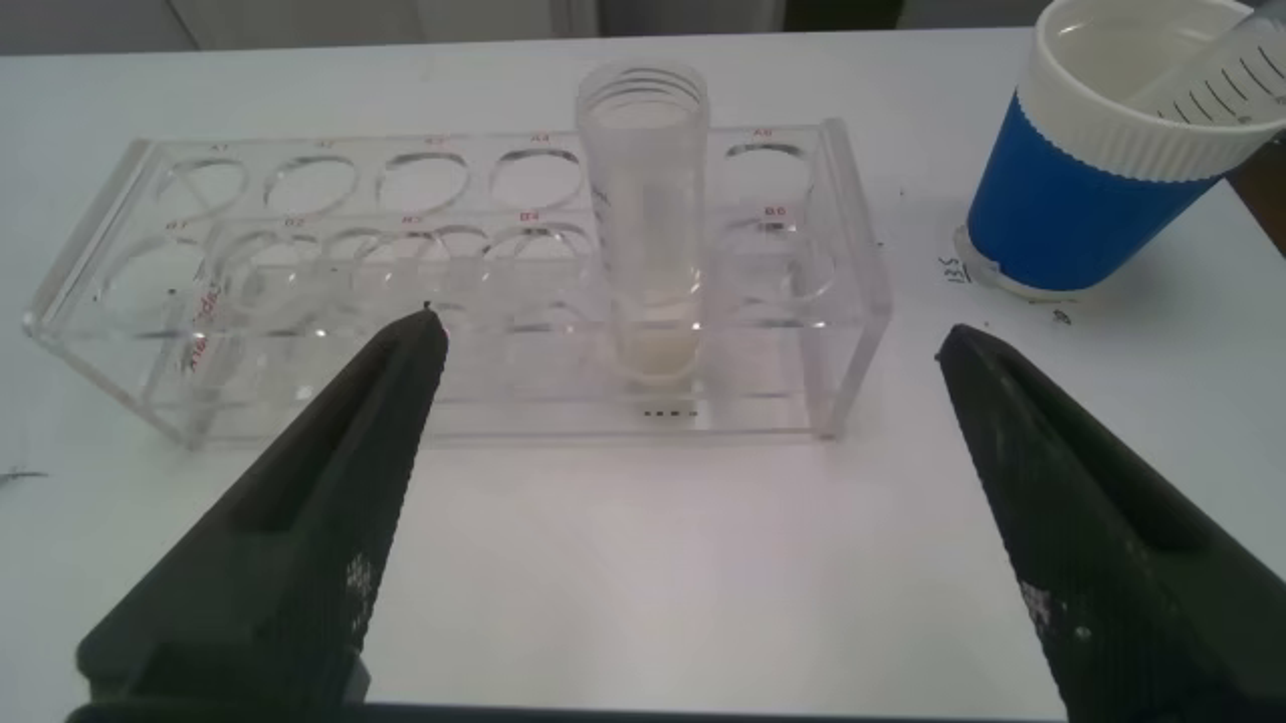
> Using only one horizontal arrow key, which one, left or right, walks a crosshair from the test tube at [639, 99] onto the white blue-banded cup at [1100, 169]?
right
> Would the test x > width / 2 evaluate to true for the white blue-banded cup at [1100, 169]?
yes
